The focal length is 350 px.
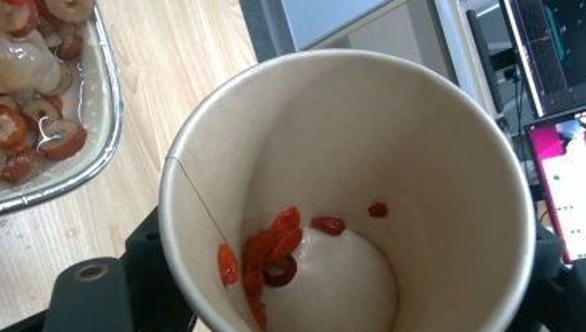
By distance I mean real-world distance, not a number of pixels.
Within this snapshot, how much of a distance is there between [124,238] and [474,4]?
1691mm

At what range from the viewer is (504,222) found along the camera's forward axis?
0.234 feet

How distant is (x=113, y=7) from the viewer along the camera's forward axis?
0.313m

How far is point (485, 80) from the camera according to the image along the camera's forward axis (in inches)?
55.23

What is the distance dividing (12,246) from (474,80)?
136.2 centimetres

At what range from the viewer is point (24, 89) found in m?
0.123

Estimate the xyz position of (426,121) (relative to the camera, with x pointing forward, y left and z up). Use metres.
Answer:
(0.090, -0.035, 0.012)

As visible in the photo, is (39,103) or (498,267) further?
(39,103)

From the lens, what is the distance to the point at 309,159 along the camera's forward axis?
0.118m

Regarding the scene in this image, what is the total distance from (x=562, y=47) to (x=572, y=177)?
0.522 metres

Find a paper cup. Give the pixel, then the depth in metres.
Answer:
(342, 201), 0.136 metres

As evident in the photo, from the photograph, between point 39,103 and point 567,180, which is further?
point 567,180

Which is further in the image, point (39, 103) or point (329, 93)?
point (39, 103)

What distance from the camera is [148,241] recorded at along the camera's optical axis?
2.85 inches

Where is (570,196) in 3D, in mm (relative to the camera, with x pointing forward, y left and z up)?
(1396, -1132, -124)

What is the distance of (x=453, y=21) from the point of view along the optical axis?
48.37 inches

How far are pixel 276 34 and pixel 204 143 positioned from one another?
1661 mm

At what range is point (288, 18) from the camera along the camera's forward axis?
5.254 feet
